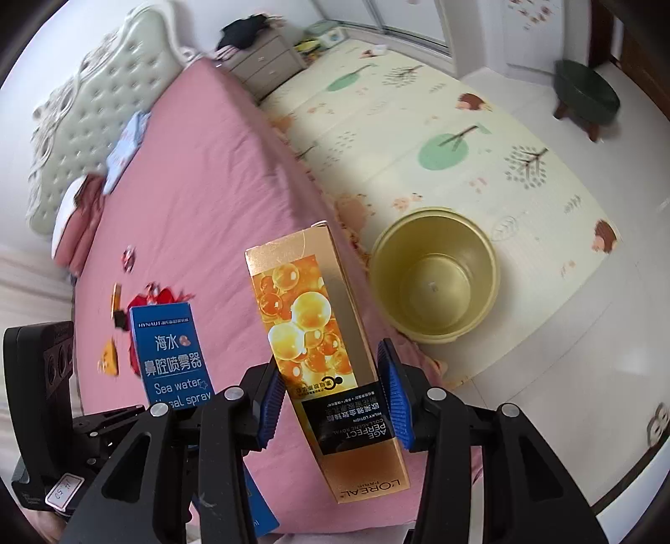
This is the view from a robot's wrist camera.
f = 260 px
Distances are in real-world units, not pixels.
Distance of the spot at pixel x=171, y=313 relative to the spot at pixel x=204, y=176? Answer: Approximately 46.3 cm.
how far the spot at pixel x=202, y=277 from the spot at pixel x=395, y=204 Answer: Approximately 65.4 cm.
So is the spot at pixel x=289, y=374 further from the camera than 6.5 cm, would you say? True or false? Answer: True.
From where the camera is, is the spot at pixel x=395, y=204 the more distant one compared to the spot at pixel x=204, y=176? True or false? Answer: True.
